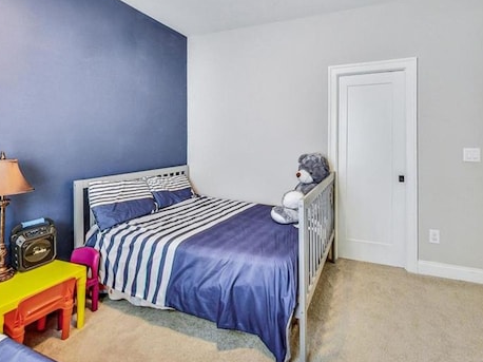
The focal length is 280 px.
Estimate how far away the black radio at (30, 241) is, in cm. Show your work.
Opposite edges: (33, 219), (33, 268)
Real size ~ 32.4 cm
Size in the image = 268 - 219 = 49 px
Depth = focal length * real size / size in the image = 280 * 32.4 / 49 = 185.1 cm
